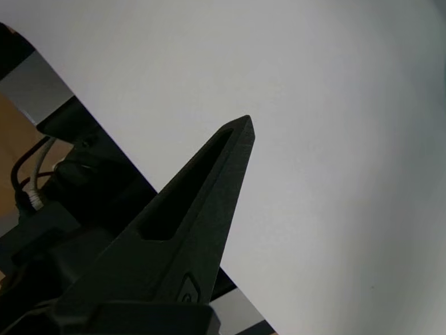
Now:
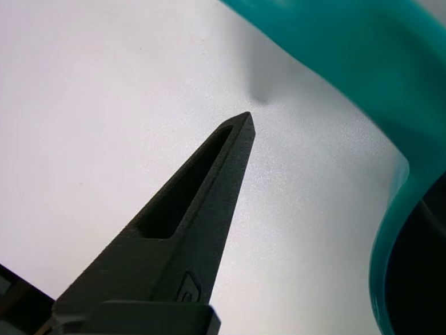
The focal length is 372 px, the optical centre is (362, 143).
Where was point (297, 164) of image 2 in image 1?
[380, 79]
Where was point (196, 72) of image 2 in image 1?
[329, 13]
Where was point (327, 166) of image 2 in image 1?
[400, 81]
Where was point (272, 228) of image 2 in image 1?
[353, 129]
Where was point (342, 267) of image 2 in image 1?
[397, 164]
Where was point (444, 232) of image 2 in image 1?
out of view
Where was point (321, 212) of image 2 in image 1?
[390, 117]
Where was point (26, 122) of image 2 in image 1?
[201, 43]
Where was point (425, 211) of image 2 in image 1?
out of view
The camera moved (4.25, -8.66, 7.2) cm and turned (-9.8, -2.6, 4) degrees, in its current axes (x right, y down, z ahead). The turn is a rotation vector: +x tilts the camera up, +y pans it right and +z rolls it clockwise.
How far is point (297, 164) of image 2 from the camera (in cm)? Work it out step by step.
Same point in image 1: (380, 79)
Lens distortion: small
With the camera's turn undone = (380, 79) rotated by (9.8, 2.6, -4) degrees = (391, 9)
Disparity in y = 9 - 164 = -155 px
Pixels from centre = 9 - 143 = -134 px
Depth = (focal length * move down - pixels from centre * move ahead) / disparity = (372 * (-8.66) - (-134) * 7.2) / (-155) = (-3221.52 - (-964.8)) / (-155) = -2256.72 / (-155) = 14.6 cm
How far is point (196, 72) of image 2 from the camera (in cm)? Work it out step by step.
Same point in image 1: (329, 13)
Lens distortion: small
With the camera's turn undone = (329, 13) rotated by (9.8, 2.6, -4) degrees = (332, -61)
Disparity in x = 332 - 196 = 136 px
Pixels from centre = 332 - 362 = -30 px
Depth = (focal length * move right - pixels from centre * move ahead) / disparity = (372 * 4.25 - (-30) * 7.2) / 136 = (1581 - (-216)) / 136 = 1797 / 136 = 13.2 cm
